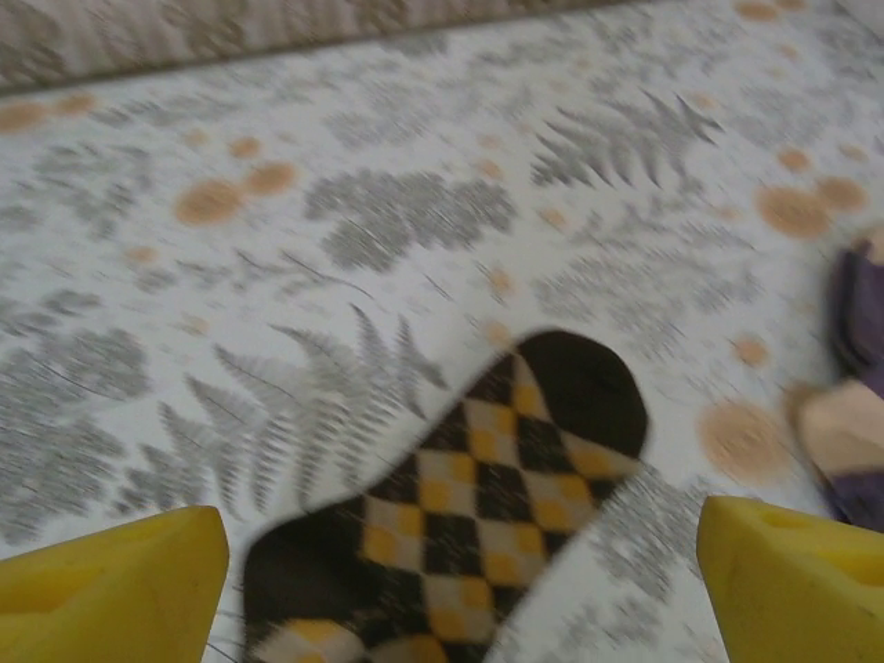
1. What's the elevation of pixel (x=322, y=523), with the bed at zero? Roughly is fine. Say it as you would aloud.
Two centimetres.
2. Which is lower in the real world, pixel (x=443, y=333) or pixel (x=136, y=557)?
Pixel (x=443, y=333).
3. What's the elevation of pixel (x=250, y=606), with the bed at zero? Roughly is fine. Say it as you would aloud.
Two centimetres.
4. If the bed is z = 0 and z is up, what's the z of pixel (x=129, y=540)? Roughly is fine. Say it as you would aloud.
Fifteen centimetres.
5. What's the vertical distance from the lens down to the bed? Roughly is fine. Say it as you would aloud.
Twenty-three centimetres.
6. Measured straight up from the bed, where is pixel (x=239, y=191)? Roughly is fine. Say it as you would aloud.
Zero centimetres.
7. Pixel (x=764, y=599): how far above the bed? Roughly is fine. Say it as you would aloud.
Fifteen centimetres.
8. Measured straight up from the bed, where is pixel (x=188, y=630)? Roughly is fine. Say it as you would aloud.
Thirteen centimetres.
